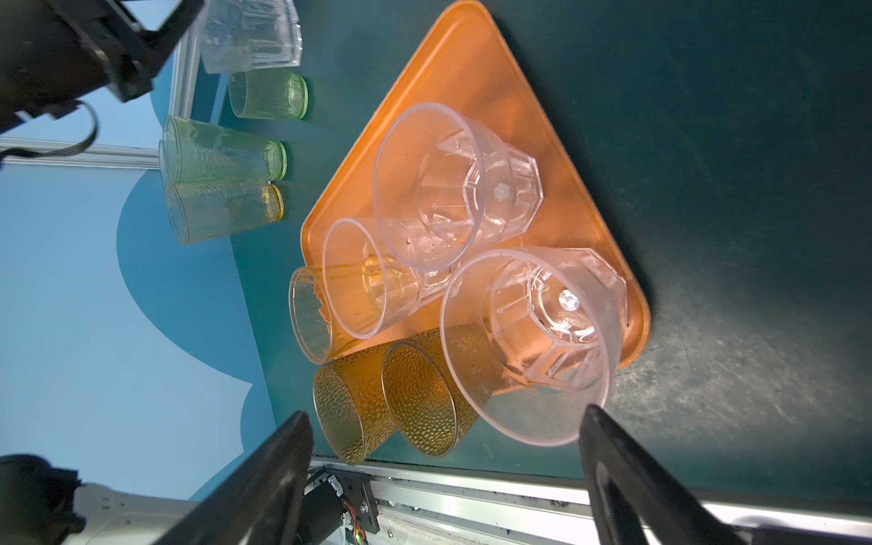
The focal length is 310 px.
To center the orange tray near [461, 71] on the tool axis, the gripper moves 22 mm right and 97 mm up.
Counting only the direction the gripper points, the orange tray near [461, 71] is ahead of the jaw tips by 222 mm.
